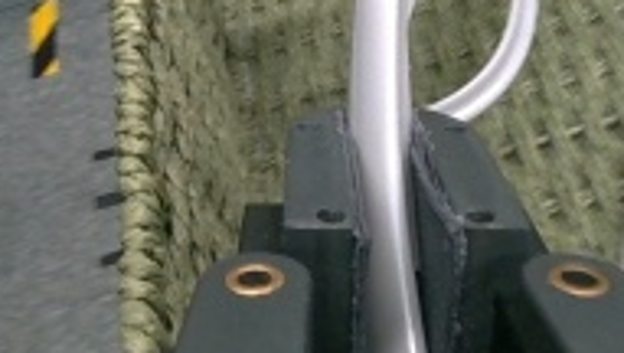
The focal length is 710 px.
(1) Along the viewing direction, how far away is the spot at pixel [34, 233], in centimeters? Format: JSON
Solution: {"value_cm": 98.8}
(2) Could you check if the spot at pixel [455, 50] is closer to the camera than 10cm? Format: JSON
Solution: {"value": false}
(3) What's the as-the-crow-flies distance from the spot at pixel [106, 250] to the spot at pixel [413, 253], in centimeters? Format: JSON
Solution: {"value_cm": 90.6}
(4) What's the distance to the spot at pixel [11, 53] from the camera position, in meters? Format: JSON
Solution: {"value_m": 1.173}
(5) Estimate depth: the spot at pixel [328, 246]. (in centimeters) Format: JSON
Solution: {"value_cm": 8.2}
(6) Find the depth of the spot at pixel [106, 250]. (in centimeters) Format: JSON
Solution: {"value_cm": 94.8}
